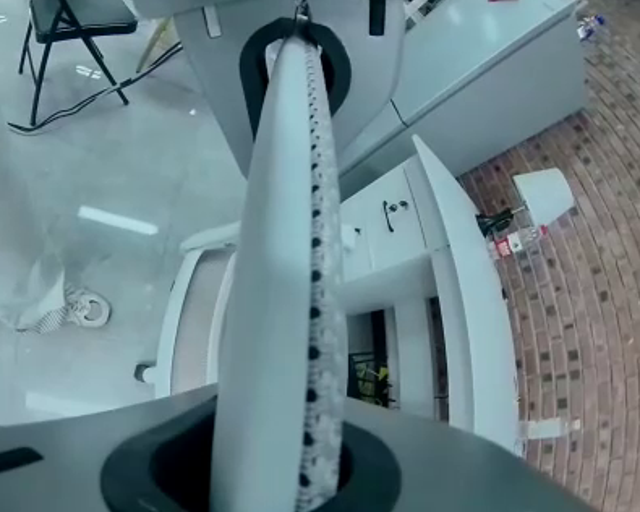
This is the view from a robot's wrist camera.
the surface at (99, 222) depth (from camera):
617 millimeters
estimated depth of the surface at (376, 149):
1075 millimeters
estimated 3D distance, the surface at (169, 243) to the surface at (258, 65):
874 millimeters
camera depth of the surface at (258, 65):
89 millimeters
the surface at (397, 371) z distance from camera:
1246 millimeters
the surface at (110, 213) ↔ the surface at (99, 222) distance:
57 millimeters
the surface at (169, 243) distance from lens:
784 millimeters
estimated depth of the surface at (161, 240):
764 millimeters
